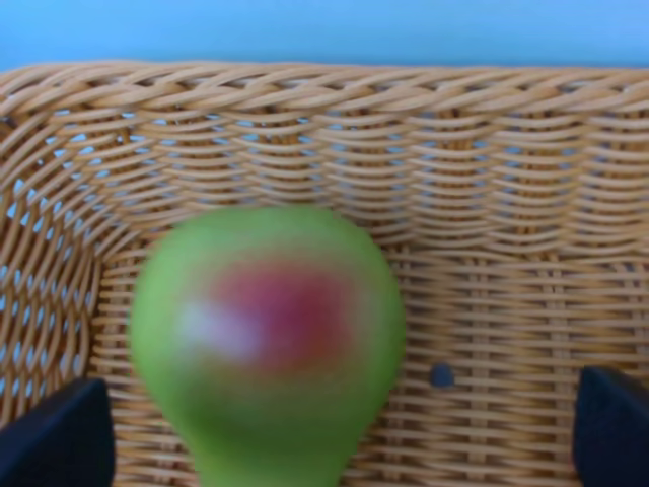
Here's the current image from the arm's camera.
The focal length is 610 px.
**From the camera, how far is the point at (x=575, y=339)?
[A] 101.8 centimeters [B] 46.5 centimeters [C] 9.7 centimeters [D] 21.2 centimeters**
[D]

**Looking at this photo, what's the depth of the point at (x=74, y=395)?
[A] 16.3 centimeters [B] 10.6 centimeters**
[B]

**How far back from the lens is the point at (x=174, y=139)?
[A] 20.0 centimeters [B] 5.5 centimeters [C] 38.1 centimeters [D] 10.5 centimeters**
[A]

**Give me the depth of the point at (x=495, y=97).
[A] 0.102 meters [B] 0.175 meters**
[B]

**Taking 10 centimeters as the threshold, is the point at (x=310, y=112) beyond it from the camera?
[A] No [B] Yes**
[B]

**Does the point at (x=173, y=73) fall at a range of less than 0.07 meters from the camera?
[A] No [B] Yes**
[A]

